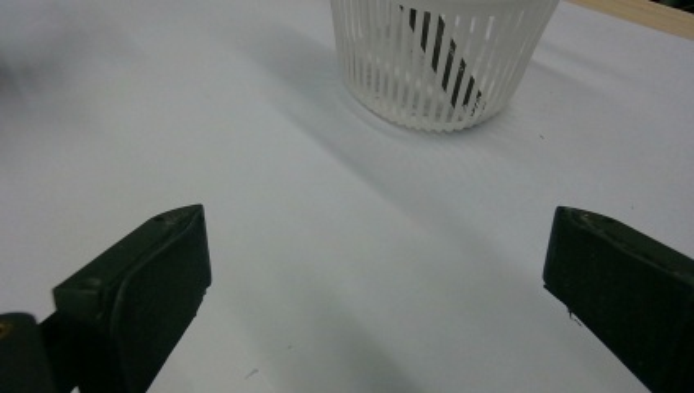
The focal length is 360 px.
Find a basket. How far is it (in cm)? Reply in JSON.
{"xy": [441, 69], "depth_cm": 19.0}
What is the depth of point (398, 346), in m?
0.161
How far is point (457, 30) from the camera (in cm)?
17.3
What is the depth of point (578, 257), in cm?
8.0
